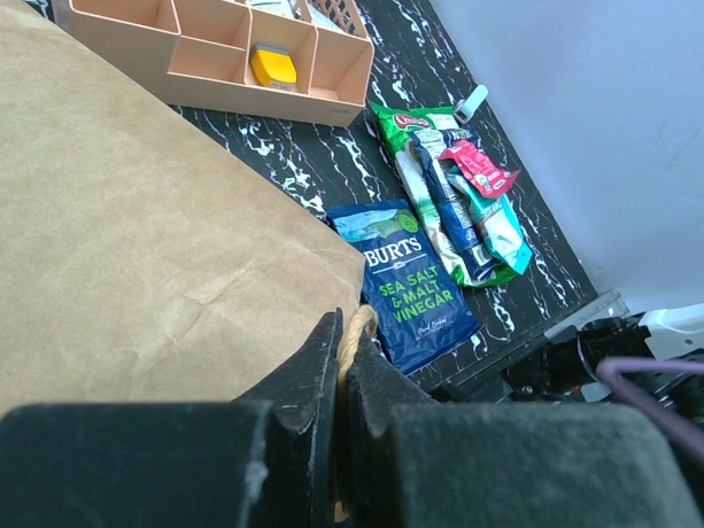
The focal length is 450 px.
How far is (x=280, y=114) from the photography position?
1.735 ft

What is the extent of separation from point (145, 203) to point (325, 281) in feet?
0.296

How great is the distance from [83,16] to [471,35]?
0.756m

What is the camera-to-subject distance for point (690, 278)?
2.353ft

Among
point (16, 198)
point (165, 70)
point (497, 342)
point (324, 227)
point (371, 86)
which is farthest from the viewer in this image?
point (371, 86)

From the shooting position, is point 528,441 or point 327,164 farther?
point 327,164

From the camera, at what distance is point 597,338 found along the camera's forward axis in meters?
0.527

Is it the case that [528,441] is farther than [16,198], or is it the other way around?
[16,198]

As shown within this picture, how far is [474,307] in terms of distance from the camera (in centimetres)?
58.8

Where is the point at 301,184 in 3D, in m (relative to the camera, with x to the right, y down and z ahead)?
(-0.057, -0.091, 0.513)

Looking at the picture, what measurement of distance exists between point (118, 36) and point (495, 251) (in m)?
0.468

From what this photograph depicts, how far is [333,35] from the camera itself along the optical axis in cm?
52.1

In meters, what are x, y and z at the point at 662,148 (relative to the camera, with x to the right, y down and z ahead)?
(0.486, -0.181, 0.701)

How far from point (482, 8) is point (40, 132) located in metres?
0.887

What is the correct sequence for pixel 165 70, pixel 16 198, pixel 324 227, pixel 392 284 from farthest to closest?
pixel 392 284
pixel 165 70
pixel 324 227
pixel 16 198

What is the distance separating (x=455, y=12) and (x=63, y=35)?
2.732ft

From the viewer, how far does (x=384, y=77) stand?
2.288 feet

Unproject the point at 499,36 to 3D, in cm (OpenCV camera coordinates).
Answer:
(28.0, -43.4, 85.4)

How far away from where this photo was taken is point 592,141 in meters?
0.772

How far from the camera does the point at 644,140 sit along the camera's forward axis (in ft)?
2.345

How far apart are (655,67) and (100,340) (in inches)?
32.80

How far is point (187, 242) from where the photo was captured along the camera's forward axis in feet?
0.648

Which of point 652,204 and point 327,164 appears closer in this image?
point 327,164
